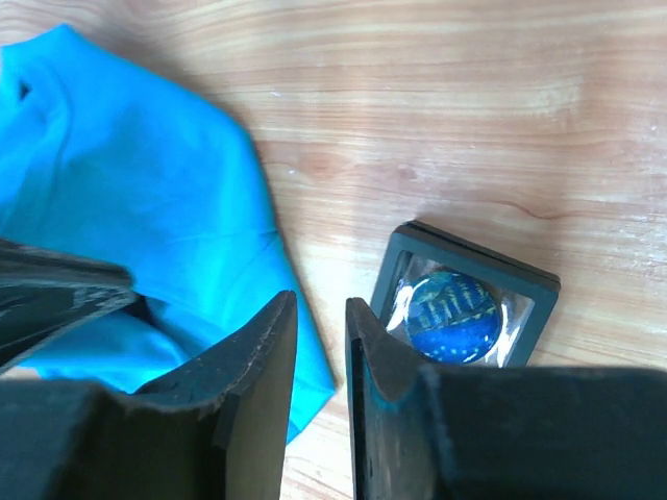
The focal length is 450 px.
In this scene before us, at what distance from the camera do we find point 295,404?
26.5 centimetres

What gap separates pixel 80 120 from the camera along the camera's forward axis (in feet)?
0.75

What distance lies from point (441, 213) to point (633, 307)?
0.274 ft

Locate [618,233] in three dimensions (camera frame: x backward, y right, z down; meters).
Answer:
(-0.168, 0.109, -0.006)

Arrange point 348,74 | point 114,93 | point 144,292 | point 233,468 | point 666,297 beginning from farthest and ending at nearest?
1. point 144,292
2. point 114,93
3. point 348,74
4. point 666,297
5. point 233,468

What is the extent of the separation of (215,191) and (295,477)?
187 millimetres

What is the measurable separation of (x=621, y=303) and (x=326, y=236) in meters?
0.13

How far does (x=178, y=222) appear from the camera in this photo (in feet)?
0.83

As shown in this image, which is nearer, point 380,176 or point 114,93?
point 380,176

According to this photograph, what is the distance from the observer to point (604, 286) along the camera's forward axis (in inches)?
6.87

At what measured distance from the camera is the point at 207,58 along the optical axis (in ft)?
0.81

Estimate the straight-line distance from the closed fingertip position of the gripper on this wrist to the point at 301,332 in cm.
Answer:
10.2

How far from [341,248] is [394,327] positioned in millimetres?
50

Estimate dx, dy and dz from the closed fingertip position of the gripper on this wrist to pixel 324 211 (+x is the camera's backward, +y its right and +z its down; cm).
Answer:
(-8.1, 0.0, -3.7)

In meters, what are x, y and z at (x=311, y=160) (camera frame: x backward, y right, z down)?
(-0.228, -0.011, -0.045)

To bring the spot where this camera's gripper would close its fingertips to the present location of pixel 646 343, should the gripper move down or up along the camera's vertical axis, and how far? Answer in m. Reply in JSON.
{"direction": "down", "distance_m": 0.019}

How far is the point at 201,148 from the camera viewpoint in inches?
9.39

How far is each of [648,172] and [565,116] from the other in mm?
36

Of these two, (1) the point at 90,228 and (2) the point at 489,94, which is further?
(1) the point at 90,228

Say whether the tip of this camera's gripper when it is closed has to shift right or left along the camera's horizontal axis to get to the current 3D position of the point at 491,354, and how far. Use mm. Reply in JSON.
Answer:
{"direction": "right", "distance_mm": 72}

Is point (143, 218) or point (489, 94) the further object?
point (143, 218)

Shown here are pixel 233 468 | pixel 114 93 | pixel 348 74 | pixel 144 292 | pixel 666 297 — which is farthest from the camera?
pixel 144 292

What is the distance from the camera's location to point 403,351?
0.305ft

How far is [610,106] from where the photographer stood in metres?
0.16

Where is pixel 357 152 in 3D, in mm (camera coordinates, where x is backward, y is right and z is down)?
(-215, 12, -47)

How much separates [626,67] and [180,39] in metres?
0.22

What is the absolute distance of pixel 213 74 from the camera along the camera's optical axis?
24.7 centimetres
